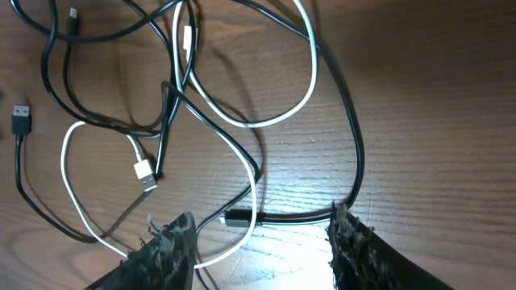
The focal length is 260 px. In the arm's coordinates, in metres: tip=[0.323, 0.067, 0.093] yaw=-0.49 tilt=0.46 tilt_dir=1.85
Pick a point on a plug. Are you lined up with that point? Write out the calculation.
Plug: at (142, 166)
Spot straight below the gripper: (302, 178)
Gap right in the picture: about -0.141 m
Gap up in the picture: about 0.001 m
Picture right, in the arm's axes = (cos(yaw), sin(yaw)) = (cos(-0.49), sin(-0.49)) = (0.882, -0.471)
Picture up, in the arm's axes = (-sin(yaw), cos(yaw)) = (0.471, 0.882)
Move = gap right * picture right + gap up * picture up = -0.141 * (0.882, -0.471) + 0.001 * (0.471, 0.882) = (-0.124, 0.067) m
Target = tip + move = (0.323, 0.067) + (-0.124, 0.067) = (0.199, 0.134) m
Length of the move = sqrt((-0.124)^2 + 0.067^2) = 0.141 m
Lined up (within 0.02 m)? 0.141 >= 0.02, so no
